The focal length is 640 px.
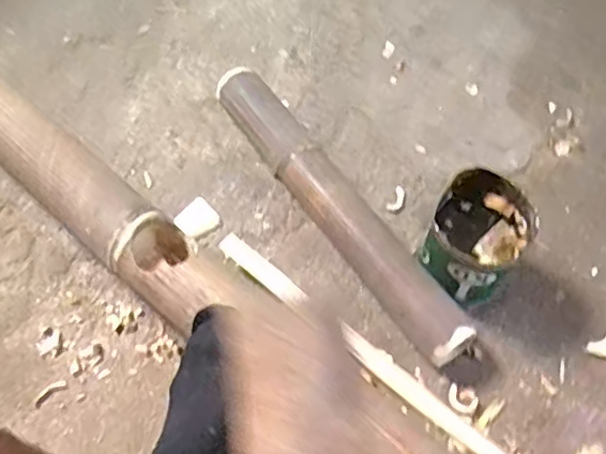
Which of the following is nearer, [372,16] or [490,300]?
[490,300]

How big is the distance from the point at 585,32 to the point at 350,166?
1.242 ft

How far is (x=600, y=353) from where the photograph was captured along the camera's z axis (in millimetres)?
651

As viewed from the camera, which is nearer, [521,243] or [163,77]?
[521,243]

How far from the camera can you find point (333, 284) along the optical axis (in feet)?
2.304

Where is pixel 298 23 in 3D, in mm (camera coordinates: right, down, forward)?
(-7, -286, 892)

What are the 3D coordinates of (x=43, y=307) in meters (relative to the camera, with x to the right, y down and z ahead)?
(-0.288, 0.090, 0.706)

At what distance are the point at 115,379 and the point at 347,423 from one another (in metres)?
0.453

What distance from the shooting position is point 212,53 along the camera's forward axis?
2.862 feet

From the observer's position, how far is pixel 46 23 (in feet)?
2.985

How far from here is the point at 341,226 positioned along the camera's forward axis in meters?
0.678

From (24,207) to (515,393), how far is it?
0.595 m

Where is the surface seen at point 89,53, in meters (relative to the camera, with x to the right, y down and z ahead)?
(-0.296, -0.241, 0.881)

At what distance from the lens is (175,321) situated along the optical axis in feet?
1.987

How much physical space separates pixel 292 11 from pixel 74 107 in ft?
1.083

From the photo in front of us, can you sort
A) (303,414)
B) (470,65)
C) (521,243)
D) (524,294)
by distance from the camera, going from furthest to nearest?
(470,65)
(524,294)
(521,243)
(303,414)

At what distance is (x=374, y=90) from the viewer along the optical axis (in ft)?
2.700

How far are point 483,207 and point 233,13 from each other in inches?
19.09

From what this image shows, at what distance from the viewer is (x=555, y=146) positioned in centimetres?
77.3

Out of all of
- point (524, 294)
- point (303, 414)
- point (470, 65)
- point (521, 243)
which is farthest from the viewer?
point (470, 65)

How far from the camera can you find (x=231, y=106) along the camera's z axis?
2.567 ft

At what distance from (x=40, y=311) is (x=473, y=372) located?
1.544 feet

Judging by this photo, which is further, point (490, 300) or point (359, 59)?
point (359, 59)
